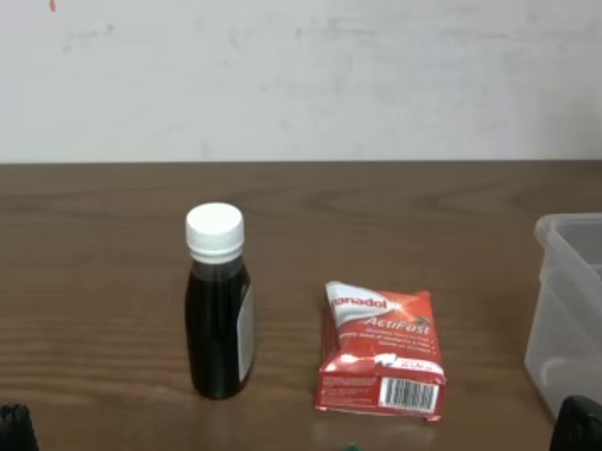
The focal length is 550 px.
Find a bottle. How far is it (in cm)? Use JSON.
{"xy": [219, 318], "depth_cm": 29.1}
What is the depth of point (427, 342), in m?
0.313
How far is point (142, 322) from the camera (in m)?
0.383
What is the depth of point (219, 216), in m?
0.280
